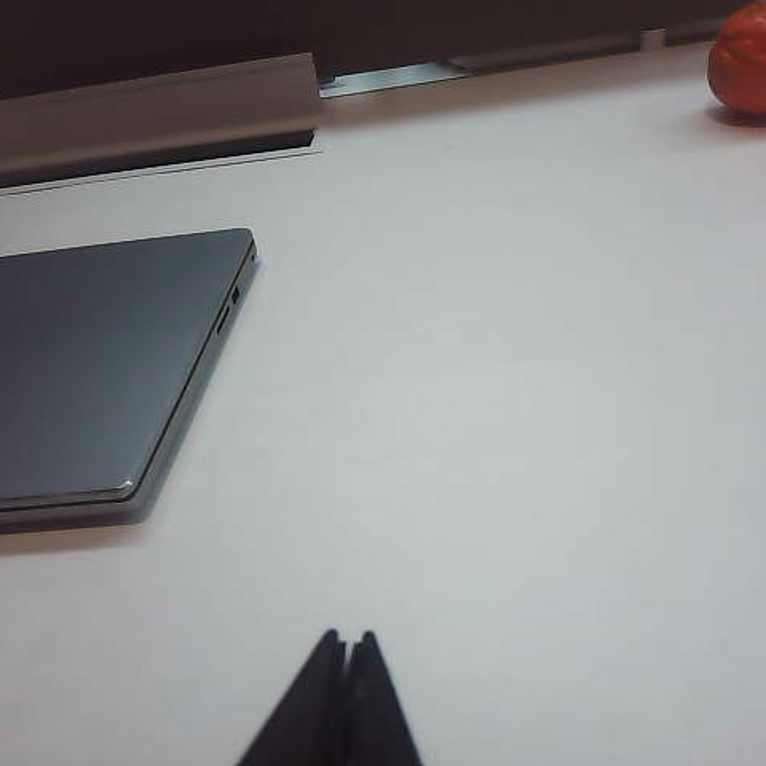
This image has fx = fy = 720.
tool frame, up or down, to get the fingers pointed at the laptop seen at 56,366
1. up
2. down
2
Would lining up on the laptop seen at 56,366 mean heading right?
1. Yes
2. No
2
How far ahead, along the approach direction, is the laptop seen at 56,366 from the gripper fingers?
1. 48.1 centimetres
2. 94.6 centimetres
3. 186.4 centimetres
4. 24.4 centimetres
4
